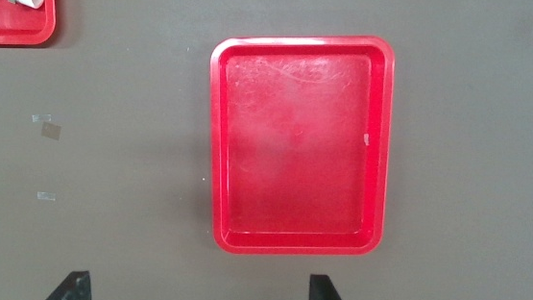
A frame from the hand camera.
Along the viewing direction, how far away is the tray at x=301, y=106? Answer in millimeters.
570 mm
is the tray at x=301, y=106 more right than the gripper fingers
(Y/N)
Y
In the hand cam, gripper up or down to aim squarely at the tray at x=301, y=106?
Up
